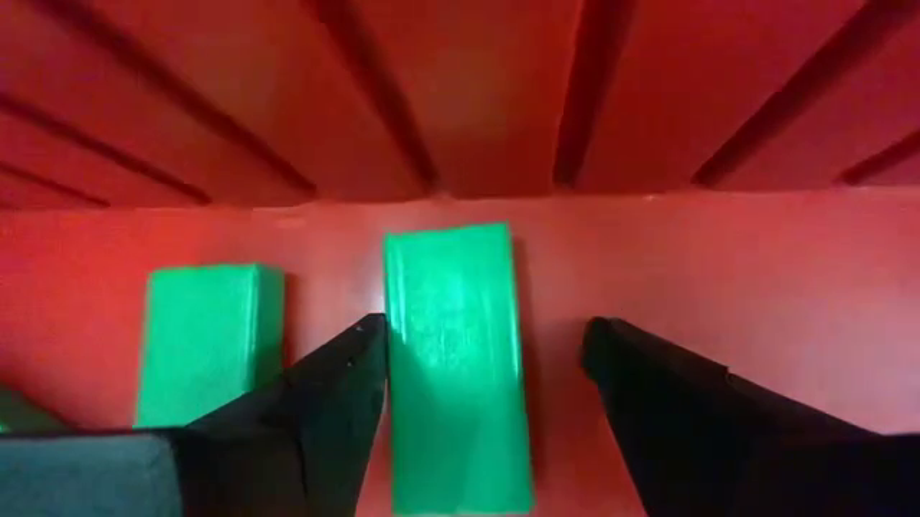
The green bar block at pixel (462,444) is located 1.0 inches from the end effector's fingertips.
